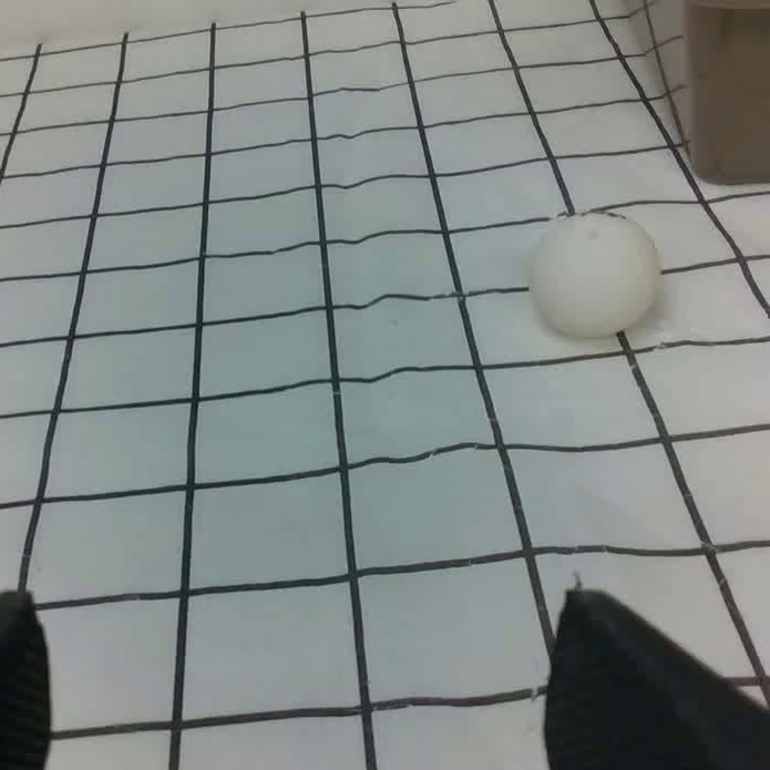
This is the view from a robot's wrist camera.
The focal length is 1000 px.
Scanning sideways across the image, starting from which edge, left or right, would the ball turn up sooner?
right

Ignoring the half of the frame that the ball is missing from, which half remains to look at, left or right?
right

